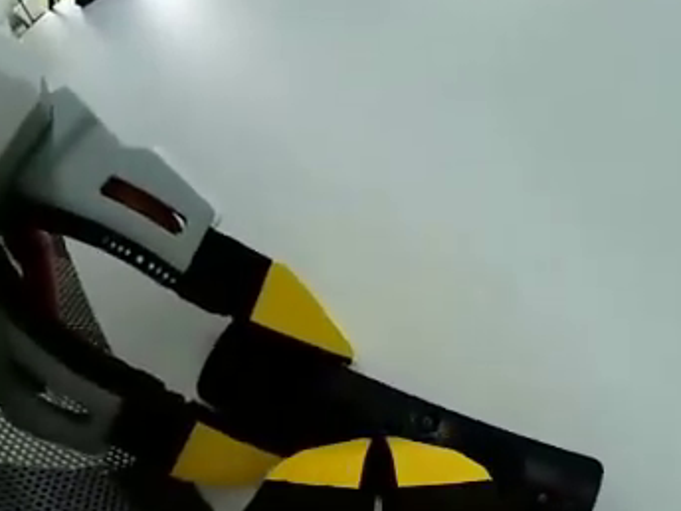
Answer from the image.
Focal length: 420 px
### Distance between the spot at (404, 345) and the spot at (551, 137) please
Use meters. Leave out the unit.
0.124

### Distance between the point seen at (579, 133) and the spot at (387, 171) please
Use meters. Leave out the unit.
0.100

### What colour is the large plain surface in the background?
Pale grey

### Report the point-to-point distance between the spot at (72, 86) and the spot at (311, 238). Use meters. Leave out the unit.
0.312

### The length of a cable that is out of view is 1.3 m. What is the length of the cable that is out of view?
1.3 m

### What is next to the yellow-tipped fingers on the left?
A long, flat black object is next to the yellow-tipped fingers.

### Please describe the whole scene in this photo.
A gripper with grey and black fingers and yellow tips reaches in from the left, with a long black object by its fingertips. Behind it is a plain, pale grey surface, with a dark mesh material in the lower left corner. More yellow and black parts show at the bottom edge.

